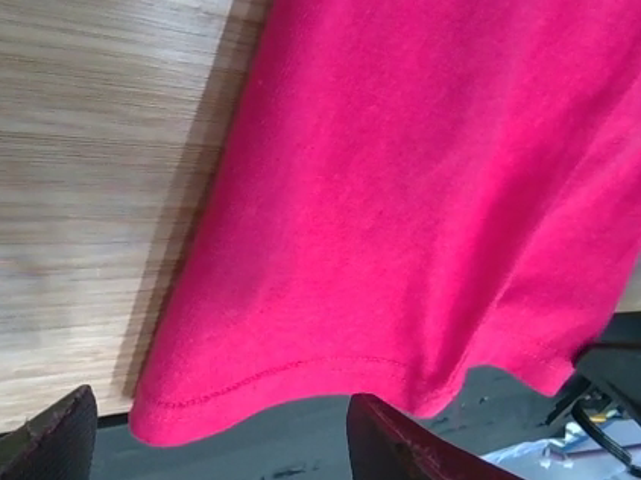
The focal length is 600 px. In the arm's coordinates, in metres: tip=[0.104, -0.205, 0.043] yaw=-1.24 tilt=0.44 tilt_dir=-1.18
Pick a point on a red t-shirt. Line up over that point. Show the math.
Red t-shirt: pixel (465, 142)
Spot straight below the gripper: (184, 329)
Offset right in the picture ≈ 0.084 m
Offset up in the picture ≈ 0.037 m
Picture right, in the arm's axes = (cos(yaw), sin(yaw)) = (cos(-1.24), sin(-1.24)) = (0.325, -0.946)
Picture up, in the arm's axes = (-sin(yaw), cos(yaw)) = (0.946, 0.325)
Move = offset right × picture right + offset up × picture up = 0.084 × (0.325, -0.946) + 0.037 × (0.946, 0.325) = (0.062, -0.067) m
Goal = tip + move = (0.104, -0.205) + (0.062, -0.067) = (0.166, -0.272) m
Distance to move = √(0.062² + (-0.067)²) = 0.091 m
Lined up to begin with (within 0.02 m)? 0.091 ≥ 0.02, so no
